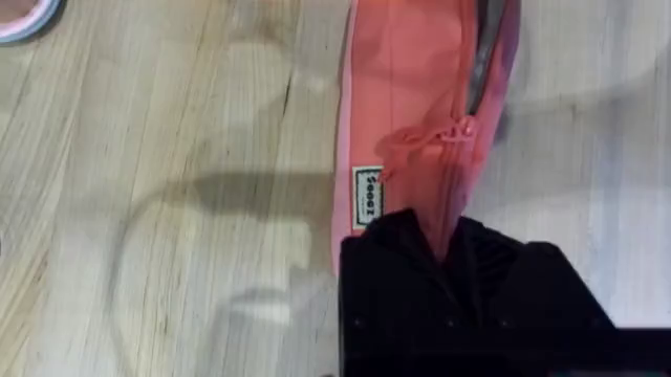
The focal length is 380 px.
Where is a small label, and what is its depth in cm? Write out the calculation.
Position in the image: (365, 199)
Opposite edges: (352, 197), (383, 197)
Apparent size = 383 − 352 = 31 px
True size ≈ 1.6 cm
Distance = focal length × true size ÷ apparent size = 380 × 1.6 ÷ 31 = 19.6 cm
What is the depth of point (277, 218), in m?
0.260
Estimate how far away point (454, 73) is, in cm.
18.6
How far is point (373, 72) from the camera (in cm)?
20.5
